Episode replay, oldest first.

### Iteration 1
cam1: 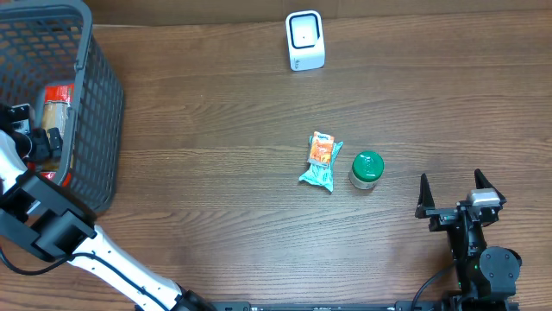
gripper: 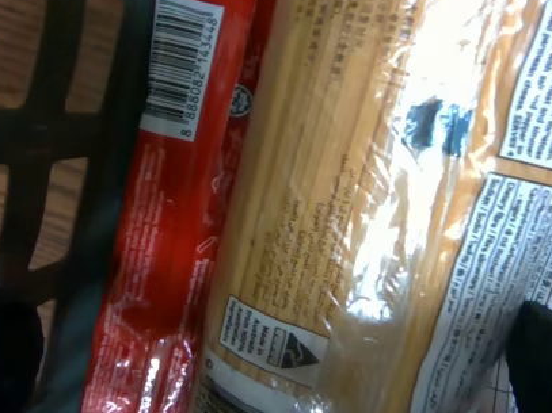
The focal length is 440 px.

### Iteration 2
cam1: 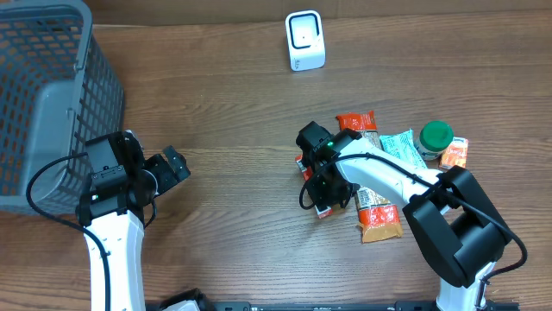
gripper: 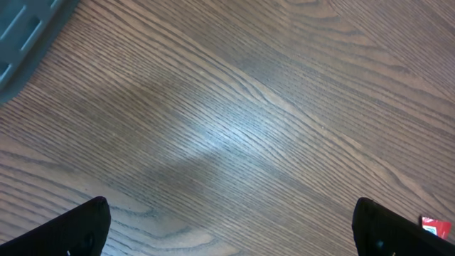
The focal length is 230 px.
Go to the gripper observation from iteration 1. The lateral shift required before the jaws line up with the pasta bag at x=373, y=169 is 0.8 inches to the right.
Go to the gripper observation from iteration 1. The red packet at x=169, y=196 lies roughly 1.6 inches from the fingertips.
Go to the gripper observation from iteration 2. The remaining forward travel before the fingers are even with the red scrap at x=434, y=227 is 5.3 inches.
